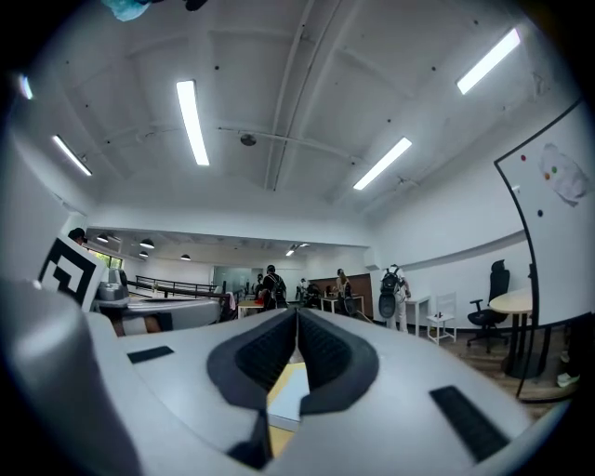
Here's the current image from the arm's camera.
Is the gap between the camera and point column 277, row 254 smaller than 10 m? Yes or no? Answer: yes
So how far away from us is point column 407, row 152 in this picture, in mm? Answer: about 2086 mm
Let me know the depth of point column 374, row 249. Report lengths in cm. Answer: about 374.1 cm
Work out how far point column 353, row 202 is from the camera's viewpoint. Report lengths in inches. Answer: about 155.1 in
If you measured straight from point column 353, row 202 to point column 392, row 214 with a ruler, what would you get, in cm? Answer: about 116.6 cm
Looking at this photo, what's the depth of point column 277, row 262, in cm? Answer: about 662.0 cm
